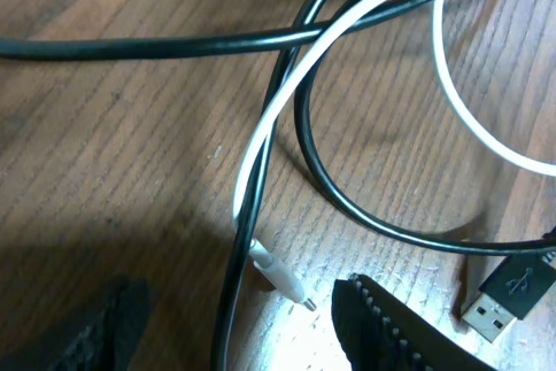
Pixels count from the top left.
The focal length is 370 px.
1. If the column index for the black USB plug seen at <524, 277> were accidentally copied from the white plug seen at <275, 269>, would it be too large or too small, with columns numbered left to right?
too small
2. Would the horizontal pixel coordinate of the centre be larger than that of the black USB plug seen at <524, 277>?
no
